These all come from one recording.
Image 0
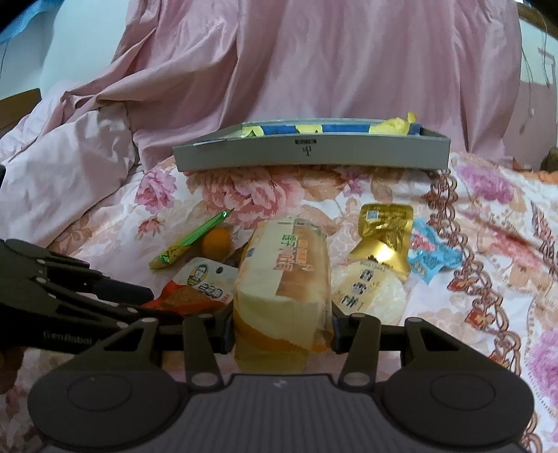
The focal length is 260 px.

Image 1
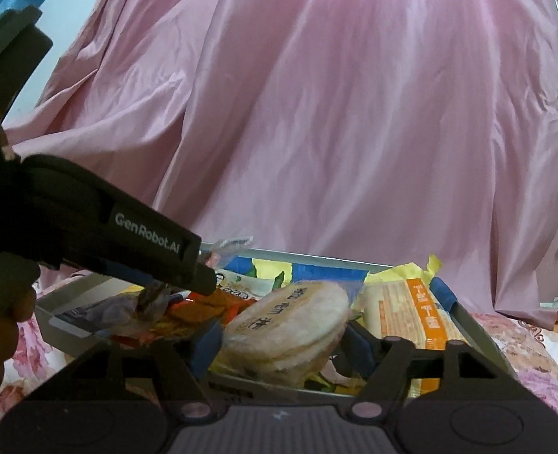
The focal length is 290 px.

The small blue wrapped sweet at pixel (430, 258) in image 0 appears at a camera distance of 217 mm.
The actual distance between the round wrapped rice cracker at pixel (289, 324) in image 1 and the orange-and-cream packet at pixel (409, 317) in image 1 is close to 89 mm.
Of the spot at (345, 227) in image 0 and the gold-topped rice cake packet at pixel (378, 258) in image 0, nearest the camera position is the gold-topped rice cake packet at pixel (378, 258) in image 0.
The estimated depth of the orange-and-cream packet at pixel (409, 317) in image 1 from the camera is 162 mm.
